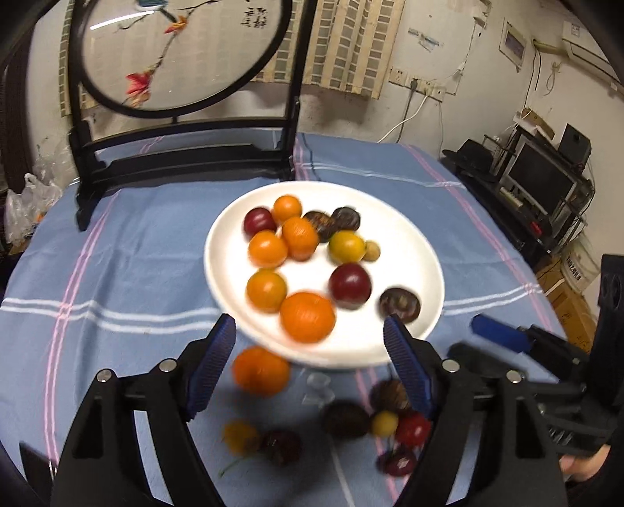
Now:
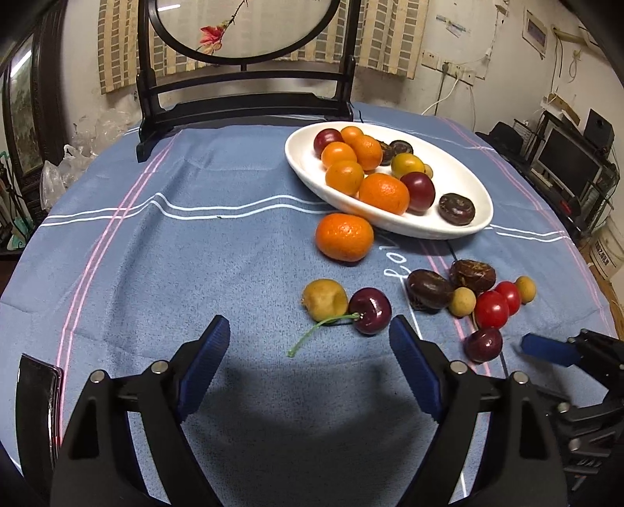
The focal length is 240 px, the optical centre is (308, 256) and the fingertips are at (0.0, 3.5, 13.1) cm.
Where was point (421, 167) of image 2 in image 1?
[362, 248]
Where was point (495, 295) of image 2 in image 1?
[419, 418]
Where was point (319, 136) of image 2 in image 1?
[248, 217]
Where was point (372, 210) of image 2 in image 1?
[290, 345]
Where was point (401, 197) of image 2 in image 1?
[324, 324]
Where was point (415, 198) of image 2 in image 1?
[347, 296]
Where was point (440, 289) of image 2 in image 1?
[354, 426]
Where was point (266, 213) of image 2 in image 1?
[189, 334]
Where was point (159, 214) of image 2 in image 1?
[95, 327]
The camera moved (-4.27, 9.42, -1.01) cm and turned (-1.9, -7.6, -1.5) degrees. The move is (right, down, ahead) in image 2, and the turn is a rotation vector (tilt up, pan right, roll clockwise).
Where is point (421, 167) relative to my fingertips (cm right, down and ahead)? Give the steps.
In image 1: (362, 248)
Lens distortion: too large to triangulate
Estimated depth ~ 24.1 cm
Right of the camera ~ 13.0 cm
Down from the camera ~ -10.3 cm
From the fingertips = (right, down, depth) - fingertips = (13.0, -10.3, 24.1) - (0.0, 3.5, 13.1) = (13.0, -13.8, 11.0) cm
If I closed now, would that point be between the fingertips? no
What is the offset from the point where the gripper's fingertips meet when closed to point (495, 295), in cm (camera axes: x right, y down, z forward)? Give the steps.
In image 1: (419, 418)
Lens distortion: too large to triangulate
Estimated depth ~ 14.1 cm
Right of the camera ~ 14.3 cm
Down from the camera ~ 2.9 cm
From the fingertips = (right, down, depth) - fingertips = (14.3, 2.9, 14.1) - (0.0, 3.5, 13.1) = (14.3, -0.6, 1.0) cm
If I closed now, would that point be between the fingertips? no
